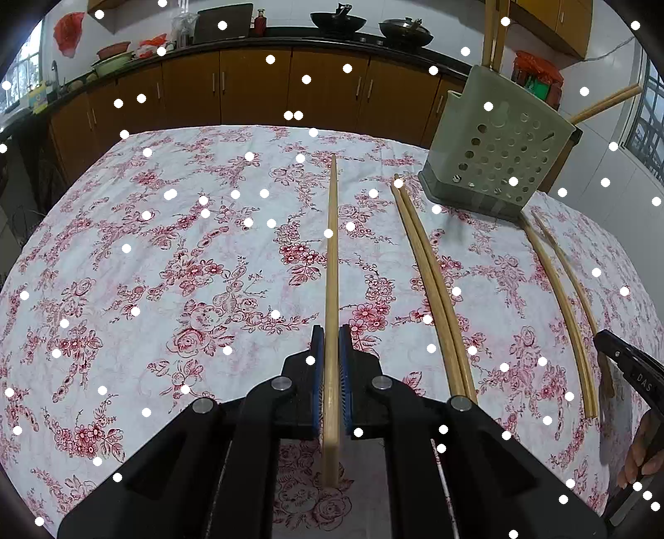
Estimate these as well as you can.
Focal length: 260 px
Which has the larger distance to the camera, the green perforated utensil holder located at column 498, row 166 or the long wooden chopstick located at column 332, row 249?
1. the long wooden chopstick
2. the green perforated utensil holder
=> 2. the green perforated utensil holder
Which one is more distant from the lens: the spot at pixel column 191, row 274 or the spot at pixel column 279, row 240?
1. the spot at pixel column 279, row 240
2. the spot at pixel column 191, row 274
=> 1. the spot at pixel column 279, row 240
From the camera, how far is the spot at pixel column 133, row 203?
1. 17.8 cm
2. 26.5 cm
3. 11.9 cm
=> 1. 17.8 cm
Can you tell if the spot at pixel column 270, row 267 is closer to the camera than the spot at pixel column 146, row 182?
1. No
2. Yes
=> 2. Yes
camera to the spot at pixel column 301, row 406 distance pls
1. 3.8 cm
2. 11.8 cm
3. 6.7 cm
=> 3. 6.7 cm
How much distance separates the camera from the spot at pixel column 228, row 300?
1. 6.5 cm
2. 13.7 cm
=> 2. 13.7 cm
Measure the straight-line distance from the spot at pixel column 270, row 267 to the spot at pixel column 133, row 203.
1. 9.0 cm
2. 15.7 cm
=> 2. 15.7 cm
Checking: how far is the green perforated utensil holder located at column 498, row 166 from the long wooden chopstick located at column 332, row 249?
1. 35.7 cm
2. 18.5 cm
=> 2. 18.5 cm
